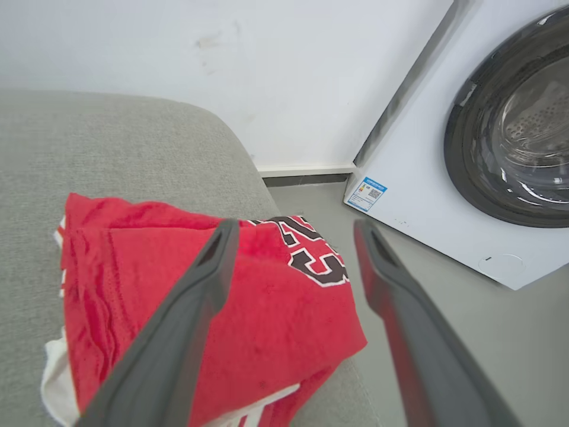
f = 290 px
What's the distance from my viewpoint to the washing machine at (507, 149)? 0.61 m.
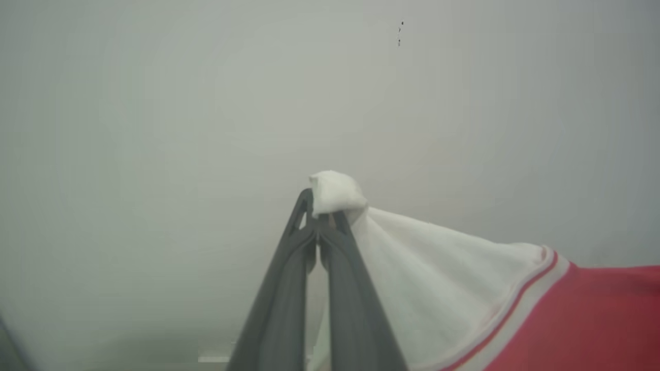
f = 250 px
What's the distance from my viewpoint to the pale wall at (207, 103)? 0.42 m.
